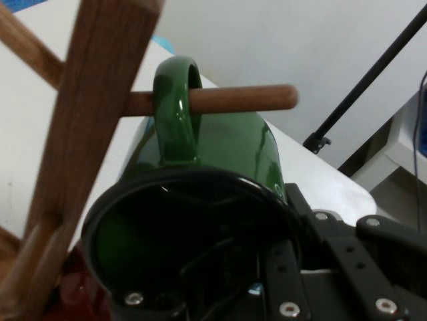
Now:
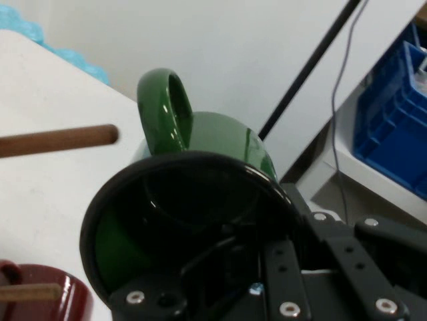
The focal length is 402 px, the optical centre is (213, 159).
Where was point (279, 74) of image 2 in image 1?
[347, 59]
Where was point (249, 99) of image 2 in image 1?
[311, 84]
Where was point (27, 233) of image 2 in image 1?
hidden
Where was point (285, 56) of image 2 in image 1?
[357, 40]
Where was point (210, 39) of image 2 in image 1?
[277, 18]
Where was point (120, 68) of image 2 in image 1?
[180, 44]
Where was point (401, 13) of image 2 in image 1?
out of view
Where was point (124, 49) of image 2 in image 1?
[186, 25]
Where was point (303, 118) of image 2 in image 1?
[369, 108]
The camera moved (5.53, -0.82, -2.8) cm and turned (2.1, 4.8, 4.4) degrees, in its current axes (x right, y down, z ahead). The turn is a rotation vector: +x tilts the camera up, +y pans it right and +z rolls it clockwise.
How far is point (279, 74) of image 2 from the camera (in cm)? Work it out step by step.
Match in image 1: (347, 59)
Lens distortion: small
Without the rotation = (347, 59) rotated by (-2.1, -4.8, -4.4) degrees = (302, 68)
Shift in x = 302 - 279 = 23 px
Pixels from centre = 302 - 213 = 89 px
Depth = (focal length * move right - pixels from centre * move ahead) / shift = (402 * 5.53 - 89 * (-2.8)) / 23 = (2223.06 - (-249.2)) / 23 = 2472.26 / 23 = 107.5 cm
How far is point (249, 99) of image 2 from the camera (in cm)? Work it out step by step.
Match in image 1: (311, 84)
Lens distortion: small
Without the rotation = (311, 84) rotated by (-2.1, -4.8, -4.4) degrees = (270, 94)
Shift in x = 270 - 249 = 21 px
Pixels from centre = 270 - 213 = 57 px
Depth = (focal length * move right - pixels from centre * move ahead) / shift = (402 * 5.53 - 57 * (-2.8)) / 21 = (2223.06 - (-159.6)) / 21 = 2382.66 / 21 = 113.5 cm
